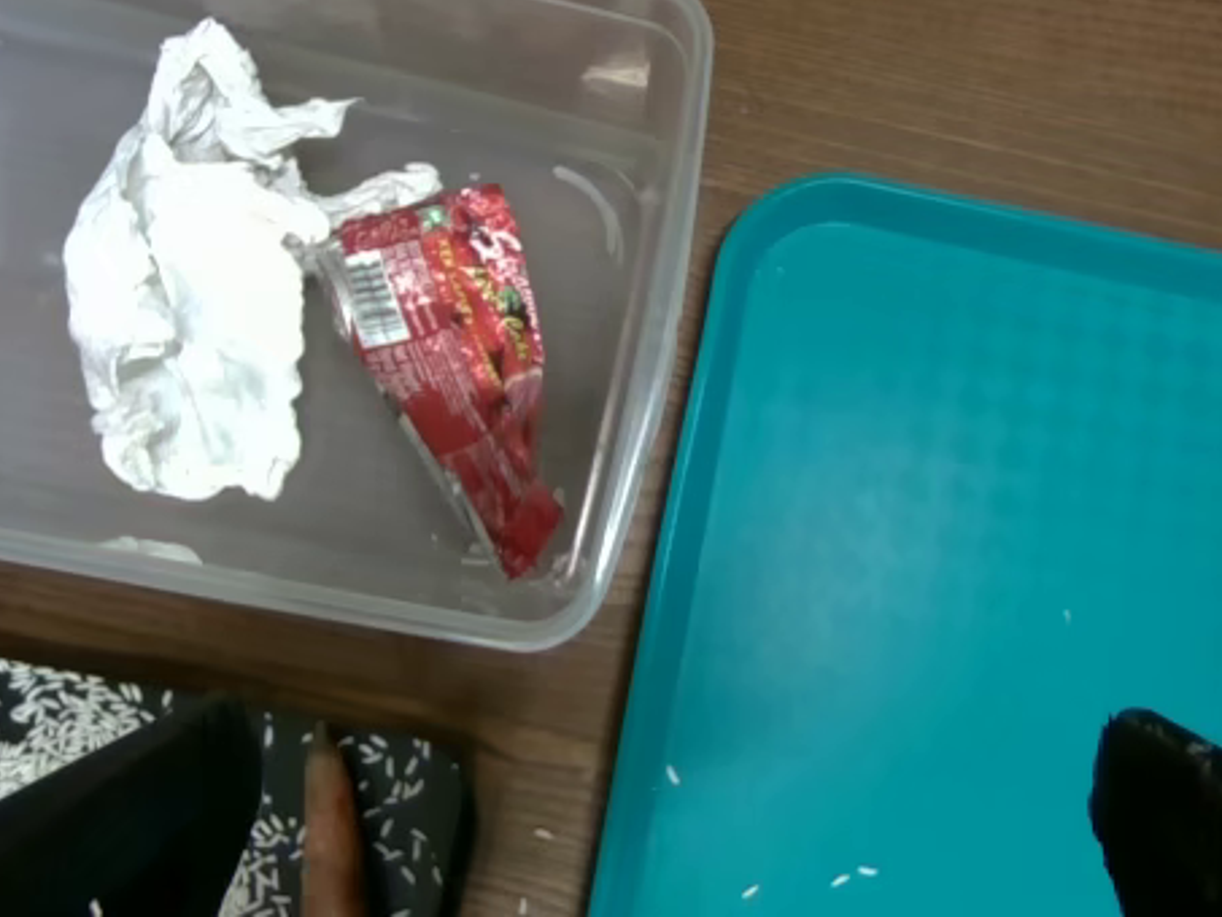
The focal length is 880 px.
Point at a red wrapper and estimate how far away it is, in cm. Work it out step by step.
Location: (435, 295)
Endpoints: (410, 209), (520, 576)
Size in the image = √((520 − 410)² + (576 − 209)²) = 383 px
True size ≈ 13.2 cm
Depth = focal length × true size / size in the image = 880 × 13.2 / 383 = 30.3 cm
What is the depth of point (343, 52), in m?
0.317
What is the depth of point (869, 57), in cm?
35.5
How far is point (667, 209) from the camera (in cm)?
23.2
